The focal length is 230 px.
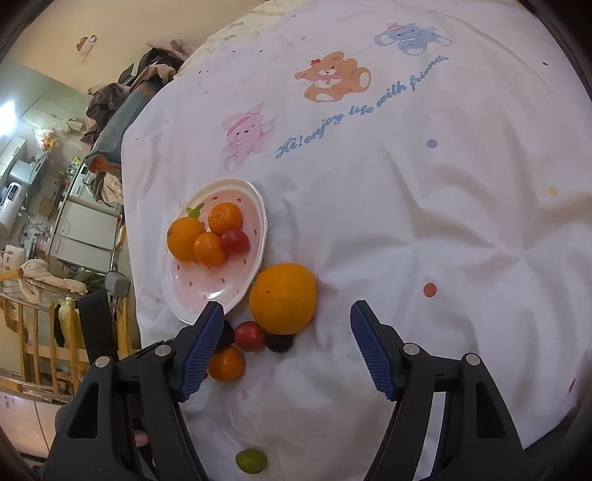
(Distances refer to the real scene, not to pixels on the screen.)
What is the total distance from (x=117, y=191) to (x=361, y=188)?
921 mm

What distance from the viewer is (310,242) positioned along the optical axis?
21.6 centimetres

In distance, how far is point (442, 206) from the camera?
0.496 ft

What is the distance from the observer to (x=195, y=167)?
14.88 inches

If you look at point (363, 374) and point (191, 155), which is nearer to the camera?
point (363, 374)

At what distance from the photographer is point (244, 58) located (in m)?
0.437

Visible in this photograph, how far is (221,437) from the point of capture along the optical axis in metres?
0.184

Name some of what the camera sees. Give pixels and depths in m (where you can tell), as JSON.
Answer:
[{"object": "small mandarin", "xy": [226, 364], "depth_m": 0.205}, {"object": "white printed cloth", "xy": [407, 185], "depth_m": 0.174}, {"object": "green grape", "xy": [251, 460]}, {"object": "red tomato", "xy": [250, 335], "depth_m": 0.203}, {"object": "pink plate", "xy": [185, 299], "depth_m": 0.285}]

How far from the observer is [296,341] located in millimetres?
193

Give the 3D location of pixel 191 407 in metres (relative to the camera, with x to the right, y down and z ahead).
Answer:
(-0.122, 0.206, 0.219)

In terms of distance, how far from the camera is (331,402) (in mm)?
146

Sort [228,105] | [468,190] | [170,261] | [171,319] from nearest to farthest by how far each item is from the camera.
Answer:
1. [468,190]
2. [171,319]
3. [170,261]
4. [228,105]

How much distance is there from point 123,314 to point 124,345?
0.210m

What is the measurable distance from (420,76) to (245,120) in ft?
0.930

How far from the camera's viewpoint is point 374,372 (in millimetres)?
78

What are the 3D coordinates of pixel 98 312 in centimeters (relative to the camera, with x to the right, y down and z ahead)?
(-13.8, 4.9, 11.9)

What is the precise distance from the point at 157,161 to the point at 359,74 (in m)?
0.464

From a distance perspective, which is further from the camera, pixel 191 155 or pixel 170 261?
pixel 191 155
